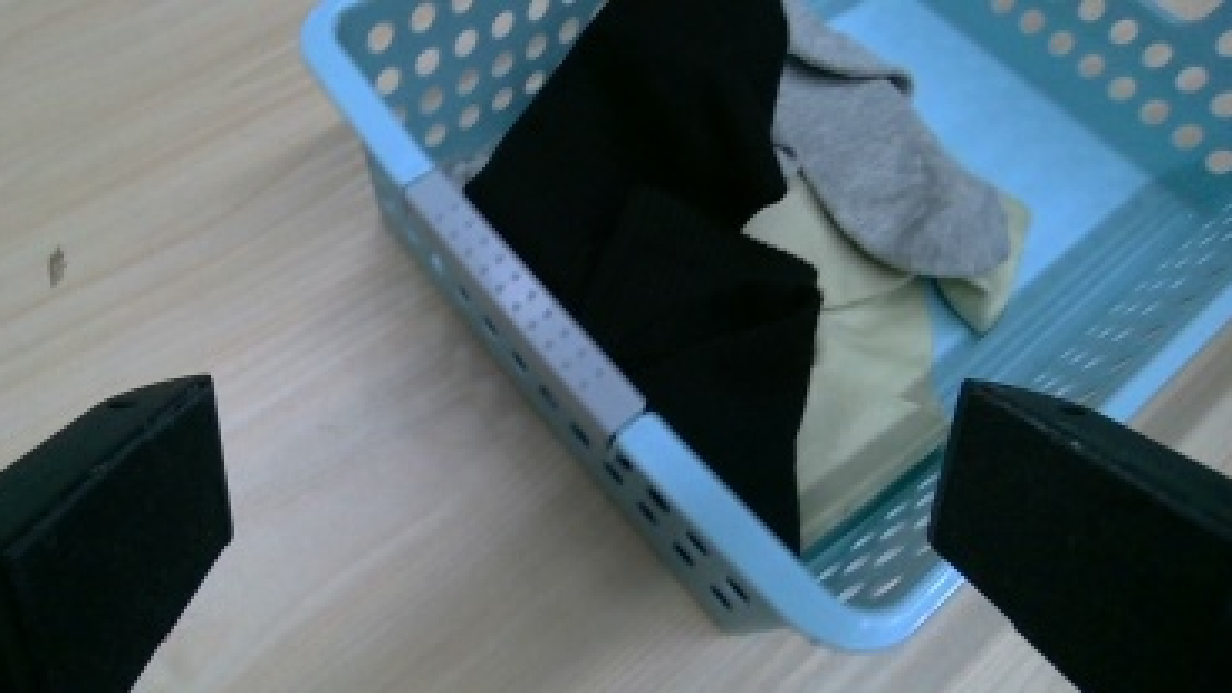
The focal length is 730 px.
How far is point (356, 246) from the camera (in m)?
0.267
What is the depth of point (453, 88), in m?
0.248
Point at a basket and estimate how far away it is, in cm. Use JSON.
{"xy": [1079, 92], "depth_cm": 30.1}
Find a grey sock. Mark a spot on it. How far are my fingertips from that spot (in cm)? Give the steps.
Where the fingertips would meet: at (594, 415), depth ~ 11.2 cm
Grey sock: at (915, 209), depth ~ 25.9 cm
Ahead = object depth - fingertip depth = 25.9 - 11.2 = 14.7 cm
Right of the fingertips ~ 12.8 cm
Down from the fingertips ~ -7.1 cm
Total distance = sqrt(ahead**2 + right**2 + down**2) = sqrt(14.7**2 + 12.8**2 + (-7.1)**2) = 20.7 cm
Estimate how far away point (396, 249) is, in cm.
26.7
